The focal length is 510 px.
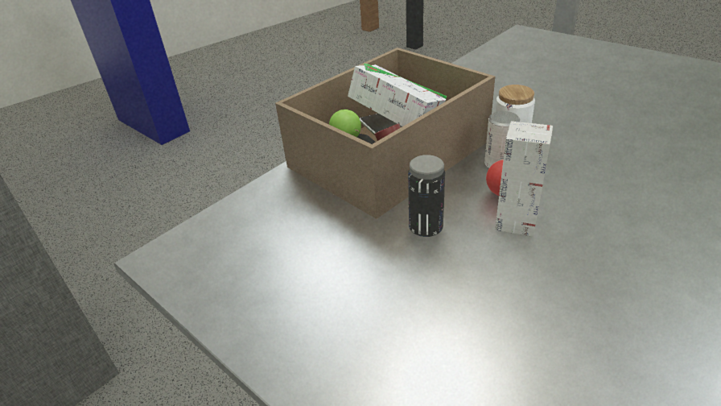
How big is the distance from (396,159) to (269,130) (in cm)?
195.9

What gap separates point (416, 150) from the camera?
1.058m

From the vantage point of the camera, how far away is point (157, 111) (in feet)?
8.905

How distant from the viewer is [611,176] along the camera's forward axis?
1.115m

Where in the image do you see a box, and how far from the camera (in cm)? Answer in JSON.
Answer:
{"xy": [522, 177], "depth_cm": 91.1}

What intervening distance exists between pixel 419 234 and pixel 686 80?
39.78 inches

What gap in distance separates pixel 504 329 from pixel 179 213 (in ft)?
6.002

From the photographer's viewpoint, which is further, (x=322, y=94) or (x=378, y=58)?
(x=378, y=58)

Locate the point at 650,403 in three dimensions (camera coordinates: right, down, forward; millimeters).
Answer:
(397, 274, 700)

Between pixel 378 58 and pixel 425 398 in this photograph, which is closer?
pixel 425 398

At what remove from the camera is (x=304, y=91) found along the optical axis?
1168 millimetres

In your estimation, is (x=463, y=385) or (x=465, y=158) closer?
(x=463, y=385)

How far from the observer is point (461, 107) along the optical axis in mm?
1115

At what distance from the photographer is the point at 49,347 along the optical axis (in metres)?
1.428

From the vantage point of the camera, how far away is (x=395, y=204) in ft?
3.555

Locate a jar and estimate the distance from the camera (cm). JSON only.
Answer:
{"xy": [426, 195], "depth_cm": 93.2}

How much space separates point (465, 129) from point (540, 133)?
0.292m

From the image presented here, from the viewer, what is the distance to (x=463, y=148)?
3.907 ft

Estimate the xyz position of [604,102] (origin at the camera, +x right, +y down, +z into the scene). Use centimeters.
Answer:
(65.8, -27.0, 138.0)
